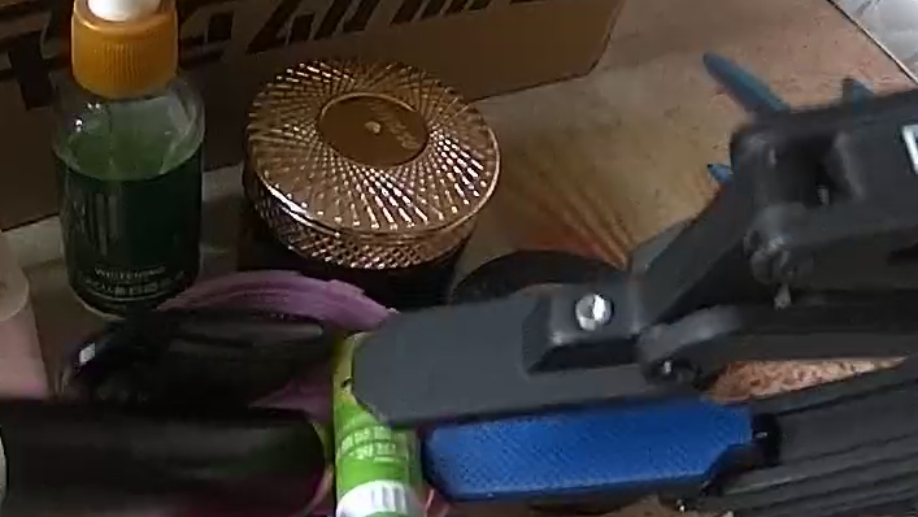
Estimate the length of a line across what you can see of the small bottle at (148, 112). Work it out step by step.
True size ≈ 3.0 cm
Endpoints: (57, 112), (203, 112)
Size in pixels = 203 - 57 = 146 px
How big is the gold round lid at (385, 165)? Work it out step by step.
True size ≈ 5.7 cm
Endpoints: (246, 158), (498, 171)
Size in pixels = sqrt((498 - 246)^2 + (171 - 158)^2) = 252 px
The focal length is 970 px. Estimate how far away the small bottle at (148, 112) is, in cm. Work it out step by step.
Depth = focal length * true size / size in pixels = 970 * 3.0 / 146 = 19.9 cm
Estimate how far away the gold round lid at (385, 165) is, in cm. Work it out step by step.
Depth = focal length * true size / size in pixels = 970 * 5.7 / 252 = 21.9 cm
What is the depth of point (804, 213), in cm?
9.8
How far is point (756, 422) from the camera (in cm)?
18.5
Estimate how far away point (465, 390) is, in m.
0.142
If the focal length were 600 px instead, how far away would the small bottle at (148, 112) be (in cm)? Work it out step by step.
Depth = focal length * true size / size in pixels = 600 * 3.0 / 146 = 12.3 cm
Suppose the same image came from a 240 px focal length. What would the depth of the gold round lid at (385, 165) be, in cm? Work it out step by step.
Depth = focal length * true size / size in pixels = 240 * 5.7 / 252 = 5.4 cm
